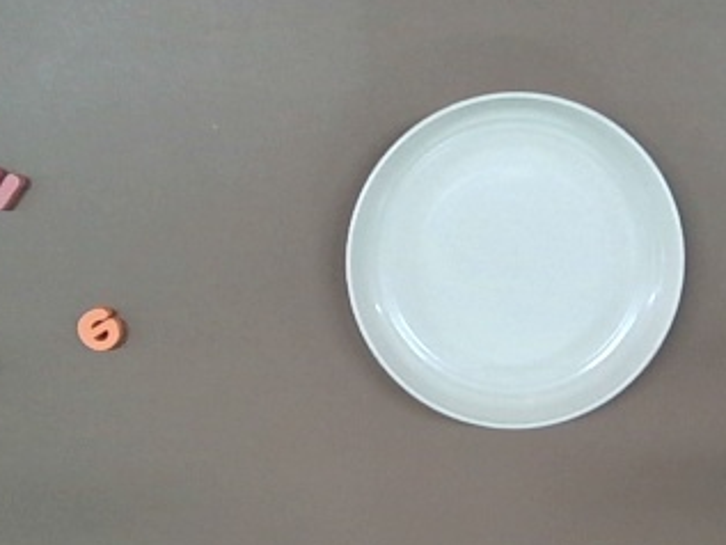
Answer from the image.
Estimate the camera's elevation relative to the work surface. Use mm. 543
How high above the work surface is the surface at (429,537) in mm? 0
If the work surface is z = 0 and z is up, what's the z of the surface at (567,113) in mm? 19
